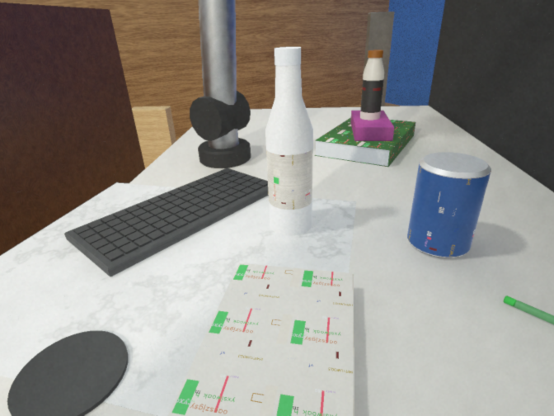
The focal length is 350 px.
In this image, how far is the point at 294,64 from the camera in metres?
0.39

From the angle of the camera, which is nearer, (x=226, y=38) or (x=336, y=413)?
(x=336, y=413)

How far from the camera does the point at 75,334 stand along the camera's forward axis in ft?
1.07

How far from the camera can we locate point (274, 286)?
1.158ft

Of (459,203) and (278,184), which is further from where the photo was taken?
(278,184)

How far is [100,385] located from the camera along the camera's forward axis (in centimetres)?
27.9

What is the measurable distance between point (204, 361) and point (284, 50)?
1.048ft

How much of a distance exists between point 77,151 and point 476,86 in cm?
103.0

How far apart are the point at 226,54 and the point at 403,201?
401 millimetres

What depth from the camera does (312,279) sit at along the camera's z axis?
0.36 meters

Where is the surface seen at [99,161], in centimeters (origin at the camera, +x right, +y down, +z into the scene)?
(-53.6, -14.1, 104.8)

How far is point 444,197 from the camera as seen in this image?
1.257ft

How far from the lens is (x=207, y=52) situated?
625 mm

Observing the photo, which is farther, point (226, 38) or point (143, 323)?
point (226, 38)

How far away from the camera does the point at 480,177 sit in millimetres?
369

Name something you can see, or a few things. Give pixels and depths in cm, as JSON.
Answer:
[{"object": "bottle", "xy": [373, 86], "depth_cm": 72.6}, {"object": "book", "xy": [364, 150], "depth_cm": 69.7}, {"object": "keyboard", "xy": [165, 219], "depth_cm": 49.2}]

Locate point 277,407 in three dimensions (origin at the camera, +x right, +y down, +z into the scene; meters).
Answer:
(0.000, 0.137, 0.241)

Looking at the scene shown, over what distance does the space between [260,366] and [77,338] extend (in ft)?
0.59
